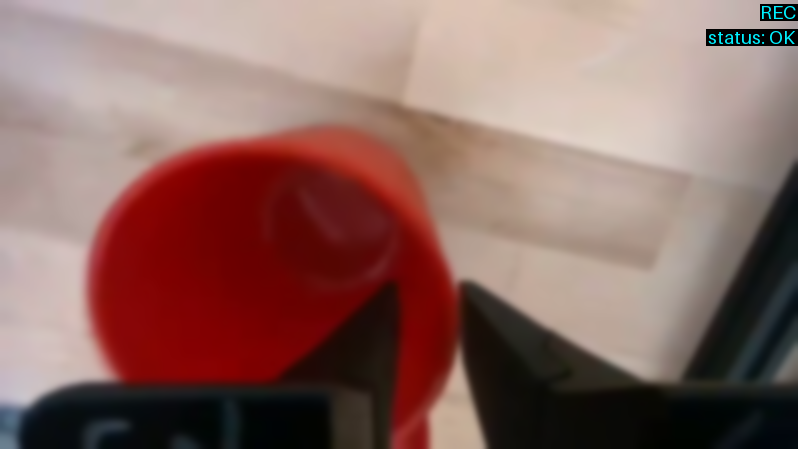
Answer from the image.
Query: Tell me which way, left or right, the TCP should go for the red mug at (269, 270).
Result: Left
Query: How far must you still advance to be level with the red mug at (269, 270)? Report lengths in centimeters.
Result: 4.4 centimetres
